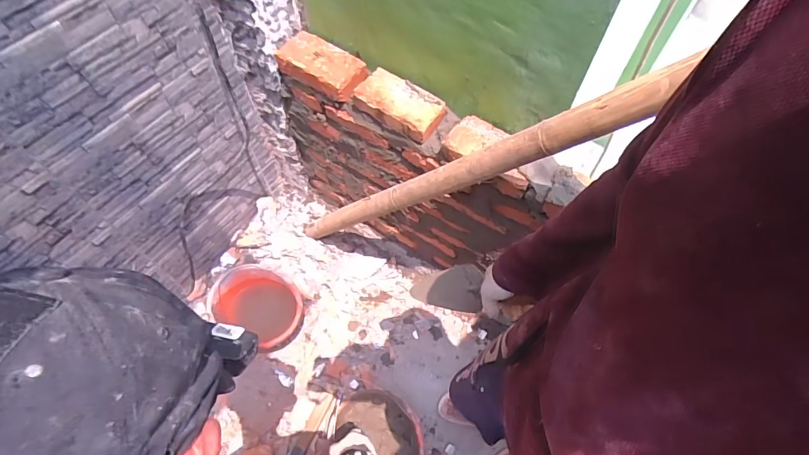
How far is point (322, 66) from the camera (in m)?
0.958
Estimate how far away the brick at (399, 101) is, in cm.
93.6
